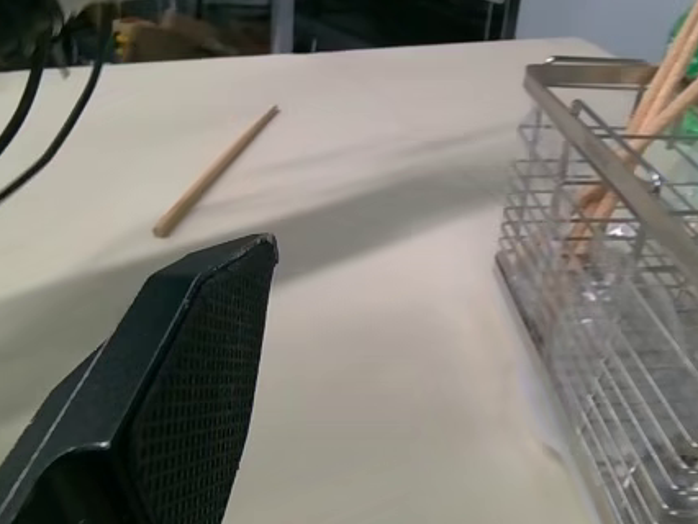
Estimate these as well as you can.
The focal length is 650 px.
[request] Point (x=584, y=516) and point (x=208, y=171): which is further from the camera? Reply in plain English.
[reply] Point (x=208, y=171), I'd say.
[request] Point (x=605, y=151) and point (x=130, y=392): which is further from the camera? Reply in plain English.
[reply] Point (x=605, y=151), I'd say.
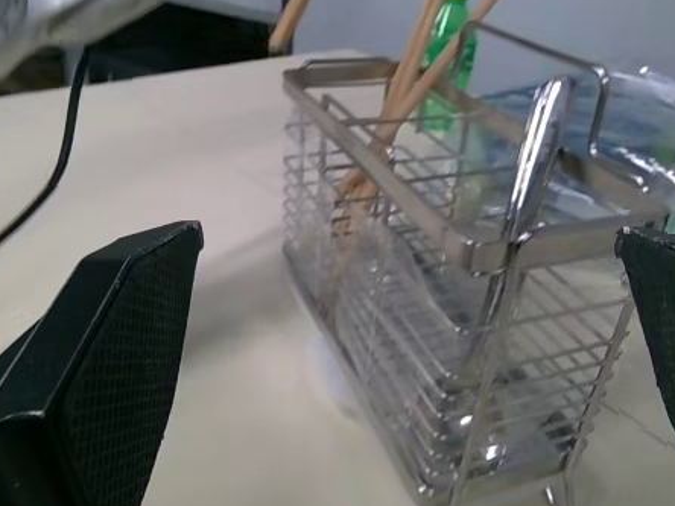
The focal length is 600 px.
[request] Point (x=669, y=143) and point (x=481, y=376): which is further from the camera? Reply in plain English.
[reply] Point (x=669, y=143), I'd say.
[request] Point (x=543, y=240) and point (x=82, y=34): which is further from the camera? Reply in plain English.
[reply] Point (x=82, y=34), I'd say.
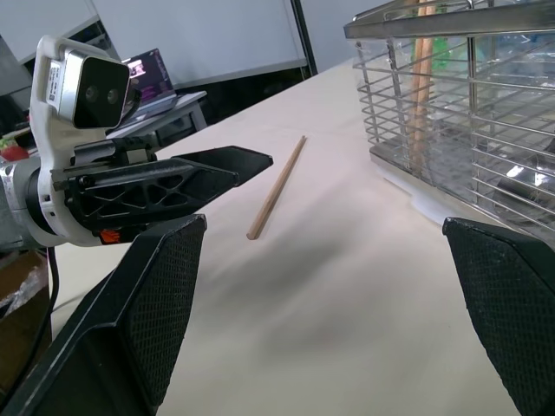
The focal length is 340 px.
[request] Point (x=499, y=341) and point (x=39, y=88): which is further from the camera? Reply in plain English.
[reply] Point (x=39, y=88), I'd say.
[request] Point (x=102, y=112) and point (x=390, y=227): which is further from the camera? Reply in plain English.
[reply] Point (x=390, y=227), I'd say.
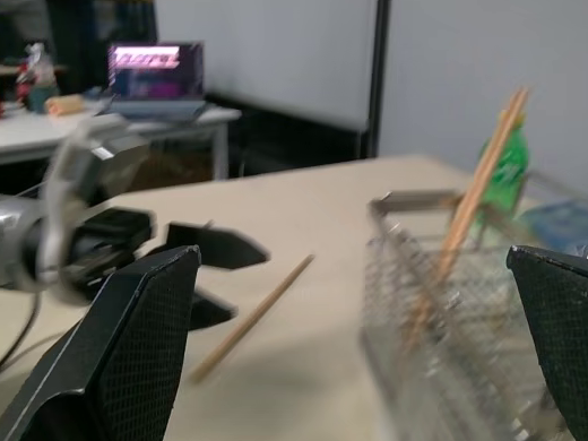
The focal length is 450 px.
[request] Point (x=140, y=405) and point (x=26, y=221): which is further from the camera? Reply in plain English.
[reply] Point (x=26, y=221), I'd say.
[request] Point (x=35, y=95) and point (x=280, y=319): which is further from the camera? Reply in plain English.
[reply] Point (x=35, y=95), I'd say.
